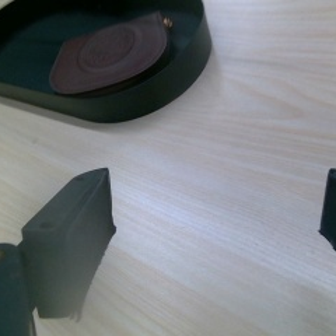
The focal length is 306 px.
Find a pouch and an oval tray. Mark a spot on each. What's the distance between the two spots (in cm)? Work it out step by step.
Pouch: at (106, 59), depth ~ 25.3 cm
Oval tray: at (125, 105), depth ~ 23.4 cm
Offset across the image ~ 4.7 cm
Depth offset = 25.3 - 23.4 = 1.9 cm
Total distance = sqrt(offset across the image**2 + depth offset**2) = sqrt(4.7**2 + 1.9**2) = 5.1 cm
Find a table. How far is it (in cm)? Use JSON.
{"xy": [285, 111], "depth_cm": 21.2}
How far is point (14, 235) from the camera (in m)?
0.219
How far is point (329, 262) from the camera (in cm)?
15.6
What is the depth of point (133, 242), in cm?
19.1
